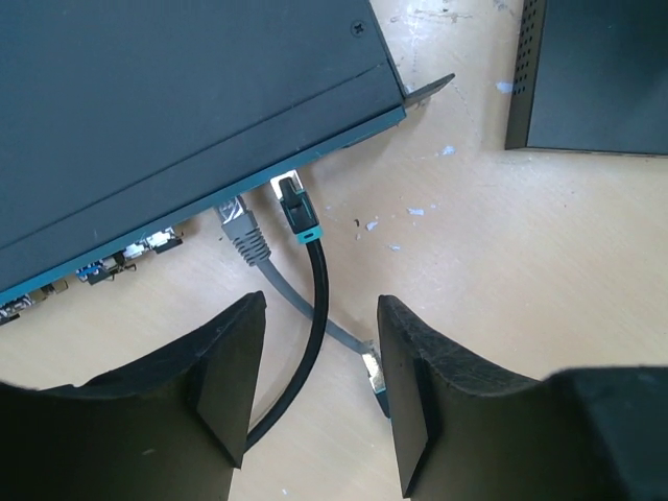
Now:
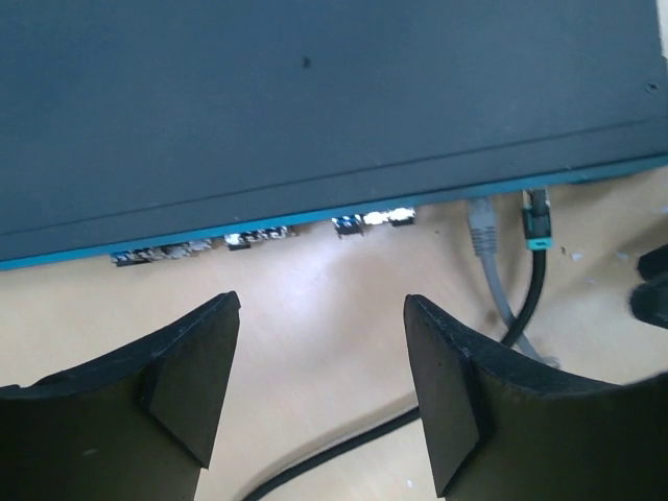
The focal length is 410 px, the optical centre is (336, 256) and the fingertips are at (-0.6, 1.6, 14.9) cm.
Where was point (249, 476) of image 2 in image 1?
out of view
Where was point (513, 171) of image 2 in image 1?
[240, 169]
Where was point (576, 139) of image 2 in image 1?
[296, 112]
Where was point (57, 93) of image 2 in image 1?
out of view
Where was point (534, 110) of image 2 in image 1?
[240, 89]
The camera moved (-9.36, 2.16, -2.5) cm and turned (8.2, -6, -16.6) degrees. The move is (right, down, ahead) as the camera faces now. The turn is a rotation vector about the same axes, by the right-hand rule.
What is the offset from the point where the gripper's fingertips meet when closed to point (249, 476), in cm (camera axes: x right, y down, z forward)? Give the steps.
Same point in image 1: out of view, so can't triangulate
Estimated depth ≈ 26.3 cm
Right of the camera ≈ -5.6 cm
Down from the camera ≈ 14.3 cm
From the fingertips = (right, down, depth) - fingertips = (-5.6, 14.3, 26.3) - (-0.6, 1.6, 14.9) = (-5.0, 12.7, 11.4) cm
If I closed now, would that point be between the fingertips? no
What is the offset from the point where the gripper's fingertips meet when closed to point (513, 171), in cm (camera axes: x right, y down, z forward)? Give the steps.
Same point in image 1: (240, 169)
Lens distortion: small
With the camera's turn undone = (240, 169) rotated by (-8.2, 6, 16.6) degrees = (305, 212)
Parallax in x = 305 - 513 = -208 px
Pixels from centre = 305 - 336 = -31 px
Depth = (focal length · move right - pixels from centre · move ahead) / parallax = (410 · (-9.36) - (-31) · (-2.5)) / (-208) = (-3837.6 - 77.5) / (-208) = -3915.1 / (-208) = 18.8 cm
Right of the camera = (x - centre x) · depth / focal length = (513 - 336) · 18.8 / 410 = 8.1 cm
Down from the camera = (y - centre y) · depth / focal length = (171 - 256) · 18.8 / 410 = -3.9 cm
From the fingertips = (right, down, depth) - fingertips = (8.1, -3.9, 18.8) - (-0.6, 1.6, 14.9) = (8.7, -5.5, 3.9) cm
If I closed now, would that point be between the fingertips? no
